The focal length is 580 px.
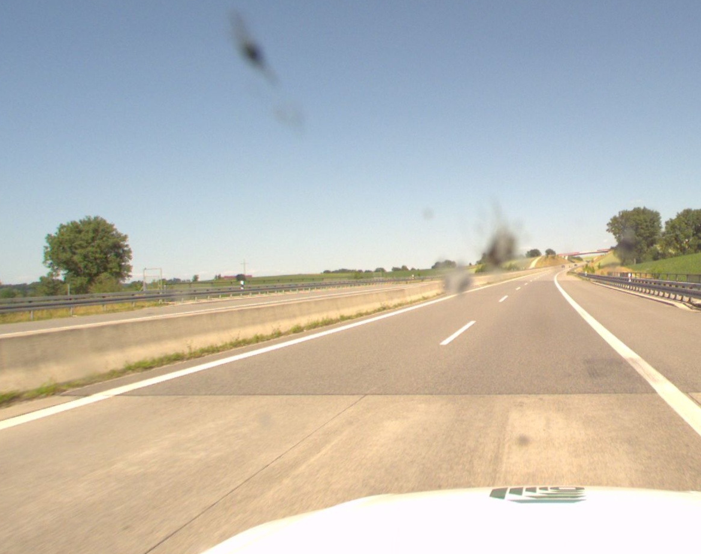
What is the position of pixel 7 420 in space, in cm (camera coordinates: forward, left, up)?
(774, 348, -153)

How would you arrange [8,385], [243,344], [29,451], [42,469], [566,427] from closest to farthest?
[566,427]
[42,469]
[29,451]
[8,385]
[243,344]

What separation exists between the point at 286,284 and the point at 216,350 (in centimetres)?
3890

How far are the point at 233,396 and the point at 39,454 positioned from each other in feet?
7.93

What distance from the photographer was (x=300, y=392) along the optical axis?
807 centimetres

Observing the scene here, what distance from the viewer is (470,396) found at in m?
7.05

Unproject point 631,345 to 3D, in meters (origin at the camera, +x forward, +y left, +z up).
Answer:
(10.65, -5.57, -1.39)

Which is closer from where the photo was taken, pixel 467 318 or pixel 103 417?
pixel 103 417

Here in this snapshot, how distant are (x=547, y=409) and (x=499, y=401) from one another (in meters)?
0.67

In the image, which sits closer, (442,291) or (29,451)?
(29,451)

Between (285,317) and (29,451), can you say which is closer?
(29,451)

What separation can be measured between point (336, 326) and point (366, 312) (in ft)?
15.0

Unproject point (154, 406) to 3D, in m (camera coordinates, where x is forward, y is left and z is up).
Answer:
(7.96, 2.15, -1.51)

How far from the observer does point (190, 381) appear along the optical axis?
9501mm

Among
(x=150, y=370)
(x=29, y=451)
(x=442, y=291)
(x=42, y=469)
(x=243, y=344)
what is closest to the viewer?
(x=42, y=469)

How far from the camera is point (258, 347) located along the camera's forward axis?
13.7 meters

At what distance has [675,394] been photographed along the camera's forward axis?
6.24 meters

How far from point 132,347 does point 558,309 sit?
1561 cm

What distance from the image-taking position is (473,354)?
1056 centimetres

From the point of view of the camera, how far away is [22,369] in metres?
9.37

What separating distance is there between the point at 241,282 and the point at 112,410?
122 feet

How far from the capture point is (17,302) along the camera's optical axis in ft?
93.9

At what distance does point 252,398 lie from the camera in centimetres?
794
